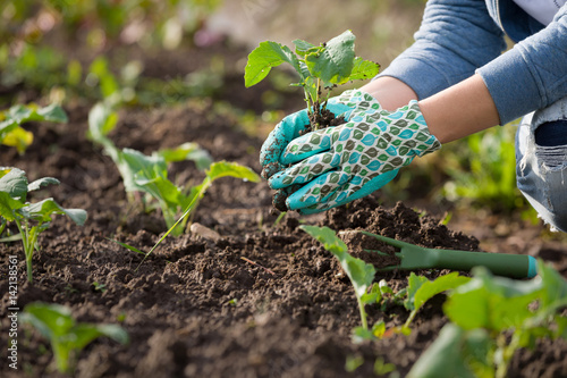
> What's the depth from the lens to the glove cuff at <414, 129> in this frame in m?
Around 1.059 metres.
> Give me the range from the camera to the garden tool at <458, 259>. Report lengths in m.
It's 1.045 metres away.
